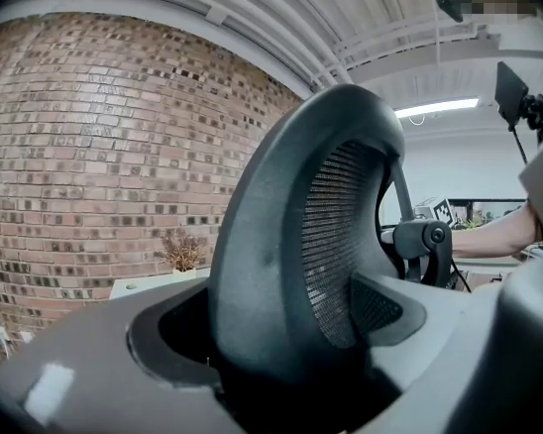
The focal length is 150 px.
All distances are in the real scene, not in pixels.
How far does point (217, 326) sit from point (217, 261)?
0.03m

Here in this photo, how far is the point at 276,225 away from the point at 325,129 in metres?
0.06

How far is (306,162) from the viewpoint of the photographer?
7.0 cm

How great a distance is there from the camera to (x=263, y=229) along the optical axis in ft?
0.21

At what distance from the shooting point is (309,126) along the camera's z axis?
0.218 ft

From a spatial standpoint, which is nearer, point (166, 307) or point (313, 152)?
point (166, 307)

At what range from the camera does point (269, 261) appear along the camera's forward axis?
0.215ft

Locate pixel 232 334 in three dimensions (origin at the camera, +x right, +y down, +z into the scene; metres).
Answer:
(-0.018, 0.054, 0.058)

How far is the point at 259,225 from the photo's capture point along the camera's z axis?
63mm

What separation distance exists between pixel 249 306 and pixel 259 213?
4.2 cm

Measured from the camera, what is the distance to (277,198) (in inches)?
2.59

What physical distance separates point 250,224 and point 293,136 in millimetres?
46

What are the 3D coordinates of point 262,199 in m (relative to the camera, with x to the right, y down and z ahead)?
(-0.004, -0.007, 0.063)

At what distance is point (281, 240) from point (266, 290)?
0.02 metres

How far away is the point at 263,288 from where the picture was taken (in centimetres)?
6.4

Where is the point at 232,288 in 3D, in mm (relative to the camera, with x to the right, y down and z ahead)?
(-17, 31, 60)

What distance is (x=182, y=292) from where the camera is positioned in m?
0.06

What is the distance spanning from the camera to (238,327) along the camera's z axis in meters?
0.06
